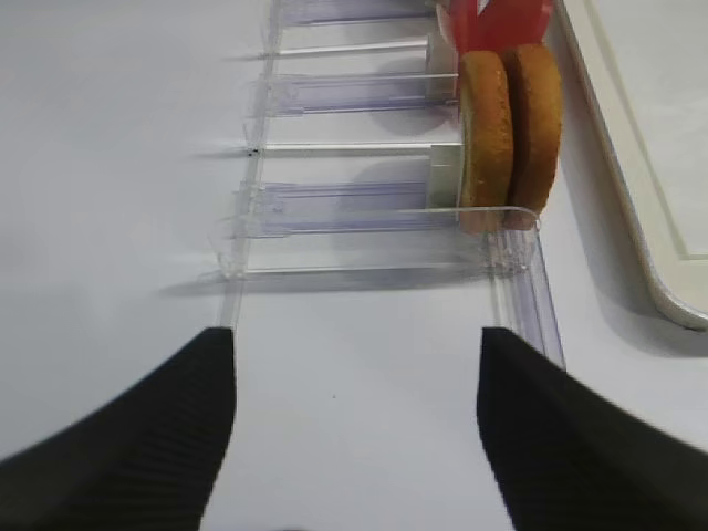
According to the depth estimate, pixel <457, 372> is twenty-nine centimetres from the camera.
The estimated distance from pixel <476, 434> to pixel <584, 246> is thirteen centimetres.
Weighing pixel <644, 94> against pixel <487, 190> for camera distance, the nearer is pixel <487, 190>.
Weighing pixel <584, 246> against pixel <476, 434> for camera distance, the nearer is pixel <476, 434>.
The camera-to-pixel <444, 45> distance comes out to thirty-six centimetres.
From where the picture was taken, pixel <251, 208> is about thirty-six centimetres away.
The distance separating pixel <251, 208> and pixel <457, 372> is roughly seventeen centimetres.
